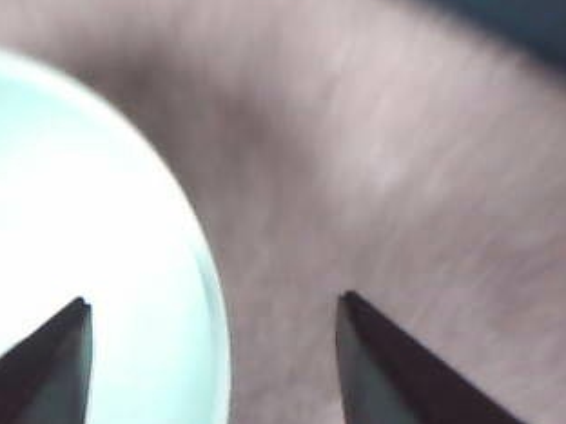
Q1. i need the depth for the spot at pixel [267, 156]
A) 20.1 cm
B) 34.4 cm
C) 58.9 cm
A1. A)

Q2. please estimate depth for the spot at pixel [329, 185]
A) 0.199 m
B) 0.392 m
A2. A)

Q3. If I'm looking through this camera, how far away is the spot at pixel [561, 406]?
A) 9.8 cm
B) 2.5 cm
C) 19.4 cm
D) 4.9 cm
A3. C)

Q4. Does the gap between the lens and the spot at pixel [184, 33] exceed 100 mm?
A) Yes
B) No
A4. A)

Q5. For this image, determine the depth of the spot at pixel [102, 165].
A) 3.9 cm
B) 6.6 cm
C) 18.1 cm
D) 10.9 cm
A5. C)

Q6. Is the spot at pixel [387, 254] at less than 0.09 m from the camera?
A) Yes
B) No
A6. B)

